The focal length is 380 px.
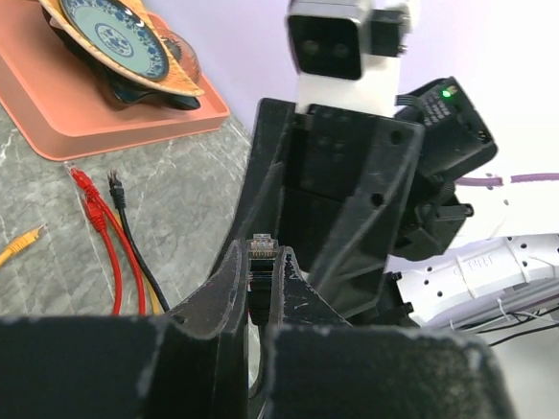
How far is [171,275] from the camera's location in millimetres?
434

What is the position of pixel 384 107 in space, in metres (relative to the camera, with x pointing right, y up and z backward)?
(0.056, 0.055, -0.201)

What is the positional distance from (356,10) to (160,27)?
0.58 meters

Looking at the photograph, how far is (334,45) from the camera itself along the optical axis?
0.19 meters

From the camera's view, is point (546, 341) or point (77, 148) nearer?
point (77, 148)

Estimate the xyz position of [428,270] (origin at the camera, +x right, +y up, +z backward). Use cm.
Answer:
(19.0, -7.9, -47.8)

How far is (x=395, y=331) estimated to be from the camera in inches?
1.32

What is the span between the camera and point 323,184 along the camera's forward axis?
21.1 cm

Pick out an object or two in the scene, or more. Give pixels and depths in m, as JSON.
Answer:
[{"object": "white plastic arm link", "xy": [494, 274], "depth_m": 0.440}, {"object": "plug", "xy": [261, 248], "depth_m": 0.133}]

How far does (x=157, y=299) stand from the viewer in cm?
40.3

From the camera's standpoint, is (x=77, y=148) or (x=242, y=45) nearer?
(x=77, y=148)

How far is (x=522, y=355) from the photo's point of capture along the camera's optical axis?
85.0cm

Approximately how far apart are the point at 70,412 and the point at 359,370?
2.3 cm

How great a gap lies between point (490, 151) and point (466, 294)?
257mm

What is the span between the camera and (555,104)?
1.996 feet

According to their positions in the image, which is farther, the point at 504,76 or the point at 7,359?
the point at 504,76

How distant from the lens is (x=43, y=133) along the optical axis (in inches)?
15.01

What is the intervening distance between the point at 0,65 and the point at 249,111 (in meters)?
0.48
